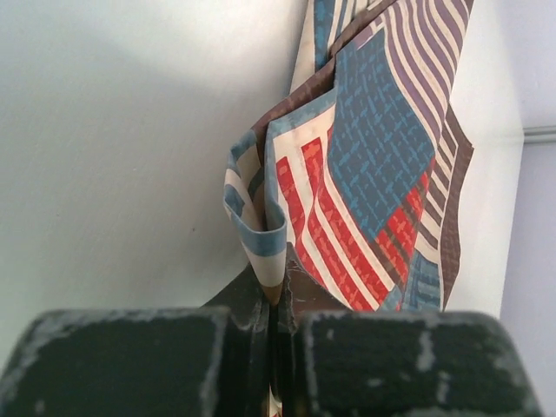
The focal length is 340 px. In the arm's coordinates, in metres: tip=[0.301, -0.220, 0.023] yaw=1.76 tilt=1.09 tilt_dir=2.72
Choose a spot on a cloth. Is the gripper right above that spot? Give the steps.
Cloth: at (374, 175)
Where the gripper would land: (251, 247)
Offset right in the image ≈ 0.097 m
Offset up in the image ≈ 0.035 m
Image right, in the arm's axes = (cos(yaw), sin(yaw)) = (cos(1.76), sin(1.76)) = (-0.188, 0.982)
Image up, in the arm's axes = (-sin(yaw), cos(yaw)) = (-0.982, -0.188)
Move = offset right · image right + offset up · image up = 0.097 · (-0.188, 0.982) + 0.035 · (-0.982, -0.188) = (-0.053, 0.089) m
Goal = tip + move = (0.301, -0.220) + (-0.053, 0.089) = (0.248, -0.131) m
Distance to move = √((-0.053)² + 0.089²) = 0.104 m
Lined up (within 0.02 m)? 0.104 ≥ 0.02, so no
